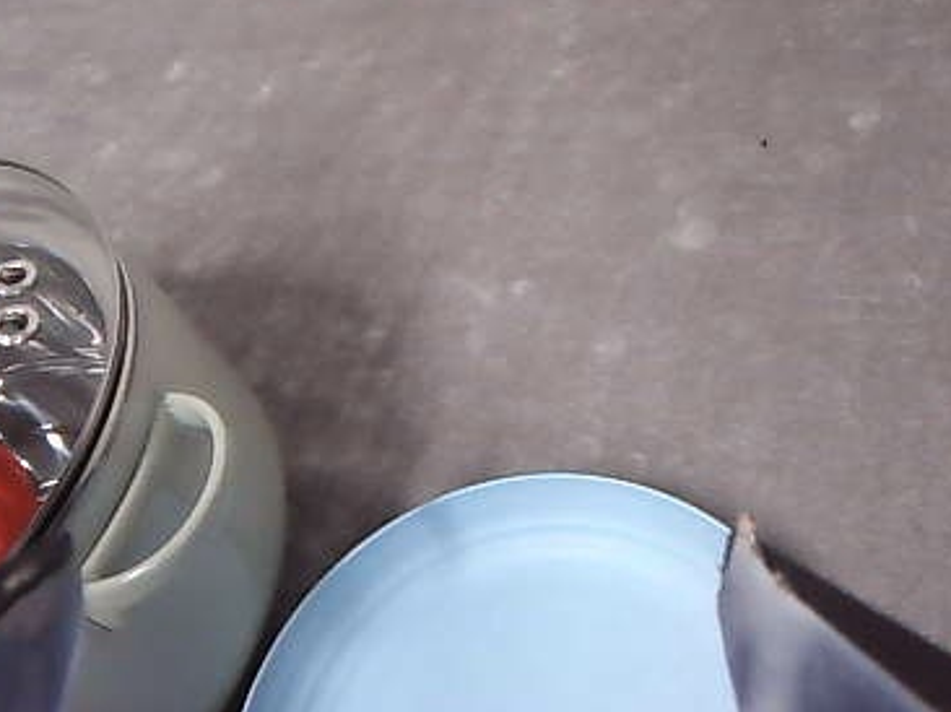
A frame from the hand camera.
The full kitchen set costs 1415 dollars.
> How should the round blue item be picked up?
Grip it gently by the rim and keep it level
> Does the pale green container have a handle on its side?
Yes, it has a loop-shaped handle on its side.
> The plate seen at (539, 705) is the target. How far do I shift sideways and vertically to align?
1.8 inches right; 7.2 inches down.
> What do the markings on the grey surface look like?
Faint, pale blotches
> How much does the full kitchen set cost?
1415 dollars
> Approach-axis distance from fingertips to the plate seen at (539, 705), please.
8.1 inches.
